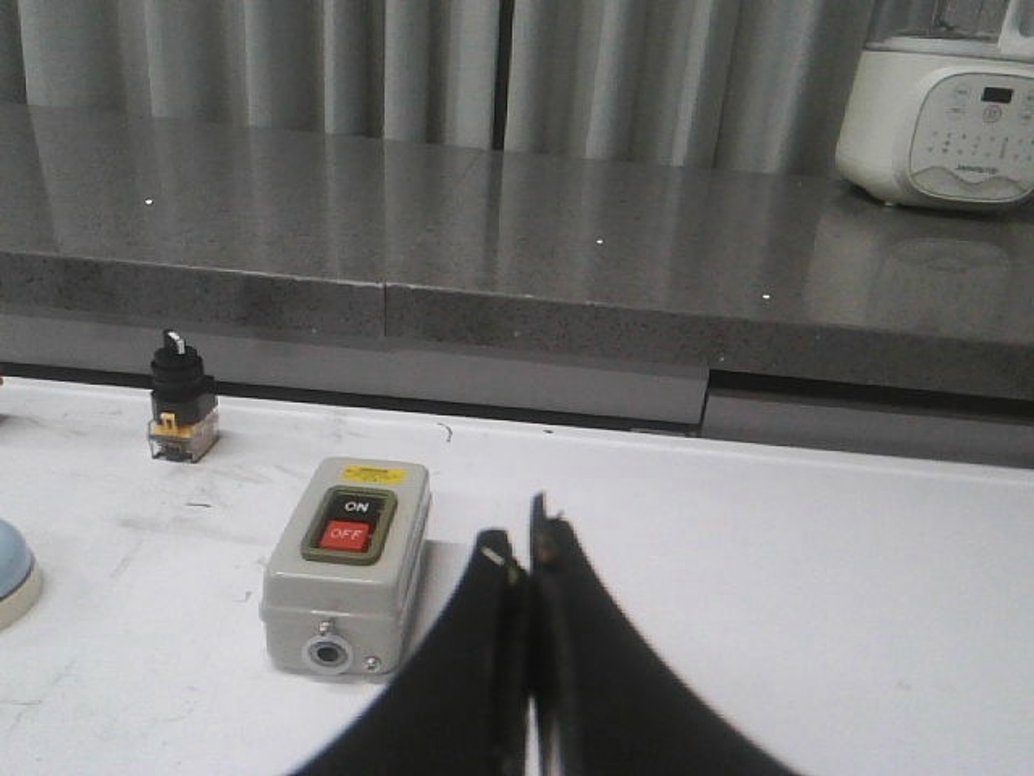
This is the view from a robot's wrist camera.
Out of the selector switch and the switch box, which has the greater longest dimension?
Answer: The switch box
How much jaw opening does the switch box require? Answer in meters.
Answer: 0.067 m
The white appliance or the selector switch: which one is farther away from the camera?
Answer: The white appliance
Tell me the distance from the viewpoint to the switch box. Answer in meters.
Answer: 0.325 m
